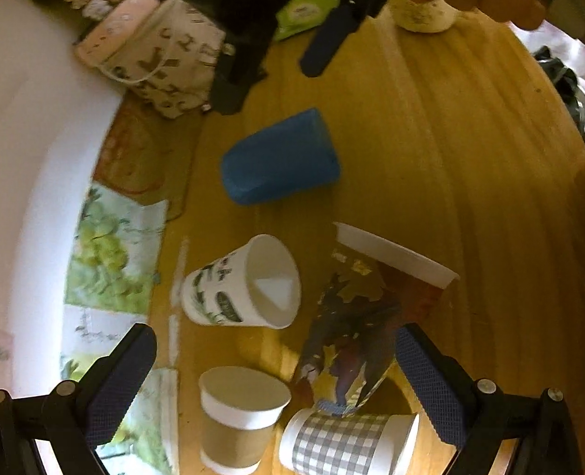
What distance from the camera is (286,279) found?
23.8 cm

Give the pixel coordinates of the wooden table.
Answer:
[481, 156]

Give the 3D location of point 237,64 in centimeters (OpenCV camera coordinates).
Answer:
(-1.9, -6.5, 9.3)

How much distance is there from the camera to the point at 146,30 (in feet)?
0.80

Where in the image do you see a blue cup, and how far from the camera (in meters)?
(281, 162), 0.229 meters

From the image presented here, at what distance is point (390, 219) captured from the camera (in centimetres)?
22.8

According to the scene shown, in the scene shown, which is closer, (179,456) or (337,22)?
(337,22)

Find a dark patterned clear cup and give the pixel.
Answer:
(365,328)

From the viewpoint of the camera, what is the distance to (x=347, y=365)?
0.491ft

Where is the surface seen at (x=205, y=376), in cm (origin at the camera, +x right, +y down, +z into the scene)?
(-6.7, 10.9, 19.8)

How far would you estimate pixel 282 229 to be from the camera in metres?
0.27

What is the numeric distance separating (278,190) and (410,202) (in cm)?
11.4

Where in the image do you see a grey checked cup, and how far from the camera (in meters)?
[346,457], 0.133 meters

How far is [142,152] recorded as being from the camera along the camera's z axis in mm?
371

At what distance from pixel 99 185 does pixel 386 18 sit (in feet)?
1.46

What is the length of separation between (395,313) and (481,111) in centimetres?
21.8

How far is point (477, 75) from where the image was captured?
0.727ft

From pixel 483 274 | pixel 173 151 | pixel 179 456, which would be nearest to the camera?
pixel 483 274

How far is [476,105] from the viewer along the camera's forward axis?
21.7 centimetres

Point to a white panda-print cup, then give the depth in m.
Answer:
(243, 284), 0.190 m

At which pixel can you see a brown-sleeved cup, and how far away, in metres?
(240, 416), 0.163 metres

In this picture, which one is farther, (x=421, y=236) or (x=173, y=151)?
(x=173, y=151)

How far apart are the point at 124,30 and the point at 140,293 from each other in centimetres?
33.9
